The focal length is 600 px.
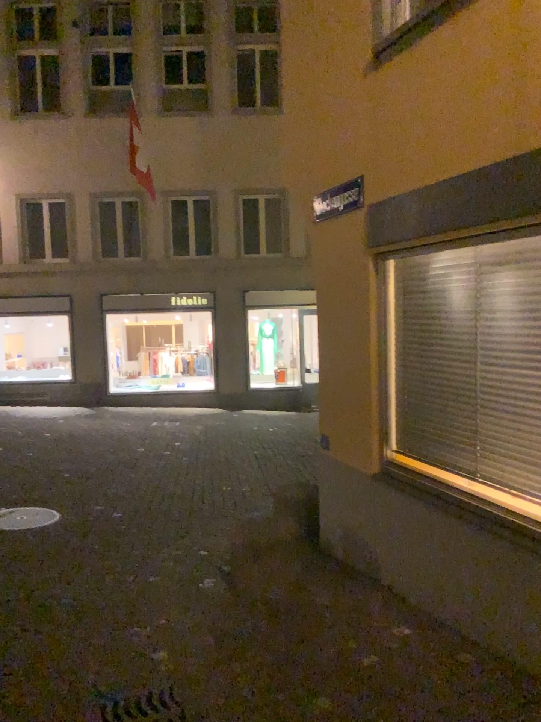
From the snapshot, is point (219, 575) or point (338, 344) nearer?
point (219, 575)

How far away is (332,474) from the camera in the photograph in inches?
189

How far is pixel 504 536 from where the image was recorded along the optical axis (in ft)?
9.96

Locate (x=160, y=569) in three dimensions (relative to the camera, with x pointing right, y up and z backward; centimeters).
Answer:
(-83, -165, -457)

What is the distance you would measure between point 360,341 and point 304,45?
2599 millimetres

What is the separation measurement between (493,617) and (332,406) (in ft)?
6.71

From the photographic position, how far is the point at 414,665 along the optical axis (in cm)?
306

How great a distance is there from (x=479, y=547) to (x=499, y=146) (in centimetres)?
205

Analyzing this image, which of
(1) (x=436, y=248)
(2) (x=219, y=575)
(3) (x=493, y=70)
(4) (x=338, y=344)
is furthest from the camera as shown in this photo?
(4) (x=338, y=344)

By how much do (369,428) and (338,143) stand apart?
2.11m

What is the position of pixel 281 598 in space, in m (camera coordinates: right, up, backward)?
(0.08, -1.60, -3.94)

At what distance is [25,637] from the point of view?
11.6 feet

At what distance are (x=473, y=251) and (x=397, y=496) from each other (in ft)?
5.43

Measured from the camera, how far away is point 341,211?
4.50 metres

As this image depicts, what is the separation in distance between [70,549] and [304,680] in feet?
8.81

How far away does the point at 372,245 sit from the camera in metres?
4.09

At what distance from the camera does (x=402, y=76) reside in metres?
3.63

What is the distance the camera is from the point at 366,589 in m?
4.04

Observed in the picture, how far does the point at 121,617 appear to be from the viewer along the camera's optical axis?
12.5 feet

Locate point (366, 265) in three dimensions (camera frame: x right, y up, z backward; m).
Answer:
(0.67, 0.60, -4.12)

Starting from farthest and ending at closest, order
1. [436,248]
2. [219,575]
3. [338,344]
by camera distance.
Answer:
[338,344] → [219,575] → [436,248]

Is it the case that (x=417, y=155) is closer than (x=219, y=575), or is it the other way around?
(x=417, y=155)
